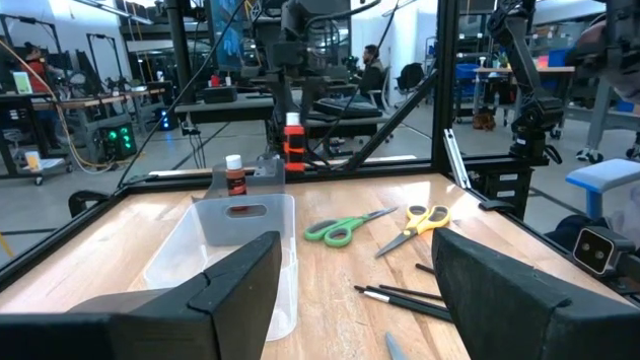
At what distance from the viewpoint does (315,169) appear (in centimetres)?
79.7

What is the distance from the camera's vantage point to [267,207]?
18.60 inches

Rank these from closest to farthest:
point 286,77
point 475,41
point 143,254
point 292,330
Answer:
point 292,330
point 143,254
point 286,77
point 475,41

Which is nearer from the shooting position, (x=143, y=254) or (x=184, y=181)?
(x=143, y=254)

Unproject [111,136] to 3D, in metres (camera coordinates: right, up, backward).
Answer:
(-2.738, 0.572, -4.312)

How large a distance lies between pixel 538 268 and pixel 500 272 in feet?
1.355

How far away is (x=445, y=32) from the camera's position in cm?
69.1

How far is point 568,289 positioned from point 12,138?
16.823 ft

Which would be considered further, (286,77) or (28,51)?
(28,51)

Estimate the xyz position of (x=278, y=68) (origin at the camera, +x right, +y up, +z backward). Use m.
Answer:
(-0.069, 0.185, -0.547)

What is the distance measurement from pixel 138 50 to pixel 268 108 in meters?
4.584

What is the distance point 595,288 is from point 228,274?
447 mm

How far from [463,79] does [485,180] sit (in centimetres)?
419.4

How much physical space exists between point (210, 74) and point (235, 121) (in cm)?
20.1

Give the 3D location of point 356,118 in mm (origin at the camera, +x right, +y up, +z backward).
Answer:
(133, 225, -1195)

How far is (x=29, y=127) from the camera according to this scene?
3883 millimetres

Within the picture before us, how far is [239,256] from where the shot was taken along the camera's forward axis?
84mm

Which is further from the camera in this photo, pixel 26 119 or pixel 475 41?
pixel 475 41

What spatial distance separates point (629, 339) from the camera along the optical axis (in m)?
0.044

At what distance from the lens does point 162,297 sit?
64mm

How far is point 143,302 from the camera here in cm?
26.8

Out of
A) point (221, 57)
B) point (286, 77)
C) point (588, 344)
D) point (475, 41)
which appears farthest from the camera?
point (475, 41)

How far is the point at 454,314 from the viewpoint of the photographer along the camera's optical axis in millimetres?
90
